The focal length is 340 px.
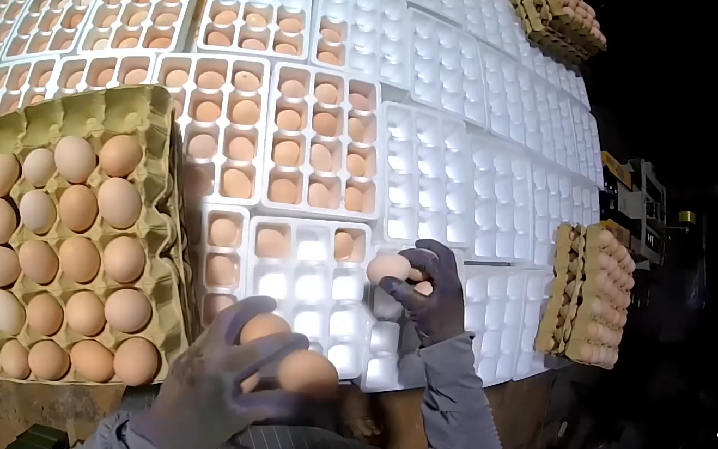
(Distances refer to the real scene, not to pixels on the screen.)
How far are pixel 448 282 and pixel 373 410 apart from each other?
3.880 ft

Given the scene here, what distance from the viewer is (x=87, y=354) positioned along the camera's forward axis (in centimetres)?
21.0

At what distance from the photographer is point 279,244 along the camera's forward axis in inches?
18.97

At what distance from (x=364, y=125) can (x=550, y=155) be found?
49.4 cm

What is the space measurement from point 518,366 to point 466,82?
0.606 metres

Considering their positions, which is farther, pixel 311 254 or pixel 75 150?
pixel 311 254

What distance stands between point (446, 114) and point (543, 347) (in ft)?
1.767

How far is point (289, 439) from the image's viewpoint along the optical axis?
24.7 centimetres

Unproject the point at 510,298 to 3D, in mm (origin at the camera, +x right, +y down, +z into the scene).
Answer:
(315, 143, 623)

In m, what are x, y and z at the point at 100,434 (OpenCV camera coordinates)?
(-0.198, 0.172, 0.168)

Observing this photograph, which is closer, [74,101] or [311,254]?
[74,101]

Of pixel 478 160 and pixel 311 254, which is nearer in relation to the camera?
pixel 311 254

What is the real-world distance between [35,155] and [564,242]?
3.084ft

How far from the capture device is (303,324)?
505mm

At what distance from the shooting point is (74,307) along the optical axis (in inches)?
8.32

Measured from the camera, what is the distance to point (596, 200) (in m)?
0.793

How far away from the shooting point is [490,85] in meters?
0.660

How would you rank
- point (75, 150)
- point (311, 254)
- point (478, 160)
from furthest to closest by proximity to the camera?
1. point (478, 160)
2. point (311, 254)
3. point (75, 150)

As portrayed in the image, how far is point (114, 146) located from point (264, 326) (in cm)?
21.4

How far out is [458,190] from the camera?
23.70 inches

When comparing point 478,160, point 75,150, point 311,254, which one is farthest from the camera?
point 478,160

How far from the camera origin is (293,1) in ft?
1.649

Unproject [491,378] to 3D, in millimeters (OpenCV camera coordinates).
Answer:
(286, 302, 597)
